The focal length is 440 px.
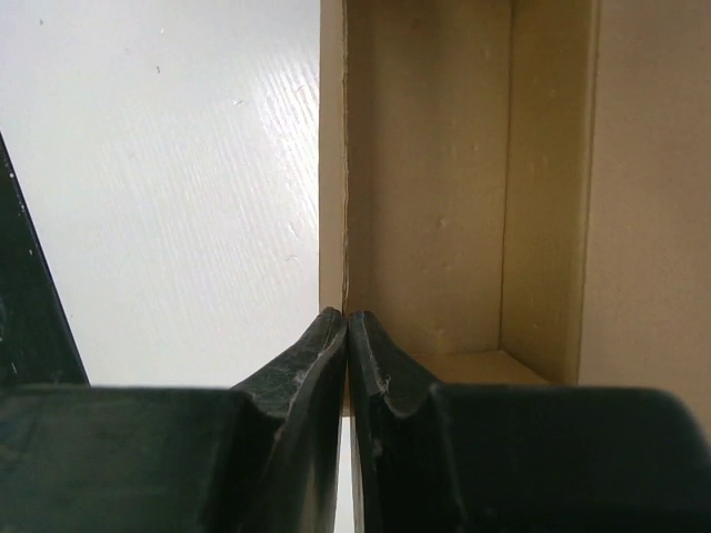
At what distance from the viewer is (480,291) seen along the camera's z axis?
216 millimetres

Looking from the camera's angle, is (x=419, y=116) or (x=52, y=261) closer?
(x=419, y=116)

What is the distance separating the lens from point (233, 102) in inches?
9.98

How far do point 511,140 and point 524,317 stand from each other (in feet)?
0.277

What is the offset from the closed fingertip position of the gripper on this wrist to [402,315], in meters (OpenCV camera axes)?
(0.028, 0.008, 0.073)

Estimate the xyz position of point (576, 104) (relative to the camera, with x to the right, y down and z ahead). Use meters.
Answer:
(0.096, -0.068, 0.186)

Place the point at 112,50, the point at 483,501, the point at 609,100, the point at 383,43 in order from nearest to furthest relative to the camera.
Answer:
the point at 483,501 → the point at 609,100 → the point at 383,43 → the point at 112,50

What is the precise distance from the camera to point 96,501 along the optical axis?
2.8 cm

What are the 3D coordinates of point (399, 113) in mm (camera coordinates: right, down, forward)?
(23, -72, 211)

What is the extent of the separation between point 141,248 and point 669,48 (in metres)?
0.301

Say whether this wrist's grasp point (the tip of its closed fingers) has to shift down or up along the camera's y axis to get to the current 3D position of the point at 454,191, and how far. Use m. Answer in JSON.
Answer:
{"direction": "up", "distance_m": 0.053}

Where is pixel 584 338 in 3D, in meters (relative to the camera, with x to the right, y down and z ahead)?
(0.107, 0.035, 0.200)

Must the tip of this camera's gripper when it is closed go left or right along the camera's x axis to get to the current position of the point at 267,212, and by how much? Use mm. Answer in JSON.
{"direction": "left", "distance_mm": 47}

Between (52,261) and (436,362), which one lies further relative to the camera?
(52,261)

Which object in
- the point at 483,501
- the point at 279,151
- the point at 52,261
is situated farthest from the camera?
the point at 52,261

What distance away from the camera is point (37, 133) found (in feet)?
1.002

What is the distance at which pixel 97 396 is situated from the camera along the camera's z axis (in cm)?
3.3

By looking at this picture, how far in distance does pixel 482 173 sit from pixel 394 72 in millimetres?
64

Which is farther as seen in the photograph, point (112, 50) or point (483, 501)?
point (112, 50)

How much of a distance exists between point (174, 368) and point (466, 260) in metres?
0.201

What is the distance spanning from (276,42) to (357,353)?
0.206m

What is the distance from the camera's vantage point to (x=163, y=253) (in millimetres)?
280

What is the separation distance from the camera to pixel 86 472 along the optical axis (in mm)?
29

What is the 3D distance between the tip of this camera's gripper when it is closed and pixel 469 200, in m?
0.099

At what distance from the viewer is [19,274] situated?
32.3 centimetres

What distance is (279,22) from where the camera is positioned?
24.0 cm

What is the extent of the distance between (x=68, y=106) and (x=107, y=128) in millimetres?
38
